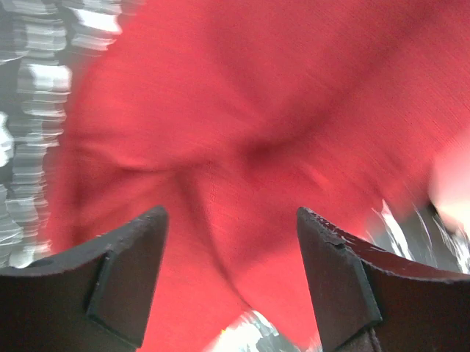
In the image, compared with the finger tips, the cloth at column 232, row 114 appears higher.
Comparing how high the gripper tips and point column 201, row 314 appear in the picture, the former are higher.
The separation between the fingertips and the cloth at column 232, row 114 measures 7.7 inches.
